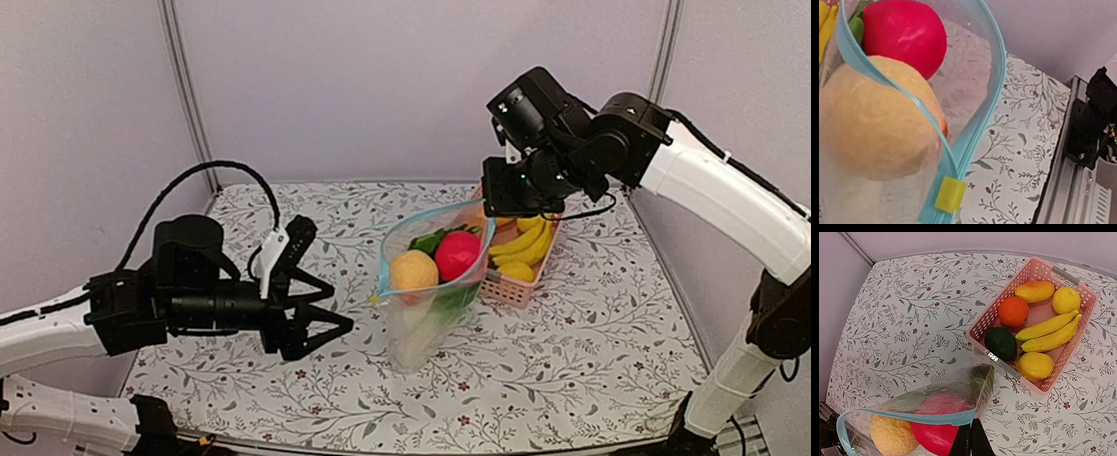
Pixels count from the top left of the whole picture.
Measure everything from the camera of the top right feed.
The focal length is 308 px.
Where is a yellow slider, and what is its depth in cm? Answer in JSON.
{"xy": [951, 194], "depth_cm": 13.2}
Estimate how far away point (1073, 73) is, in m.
0.736
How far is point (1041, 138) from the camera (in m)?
0.532
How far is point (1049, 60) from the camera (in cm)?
74.6
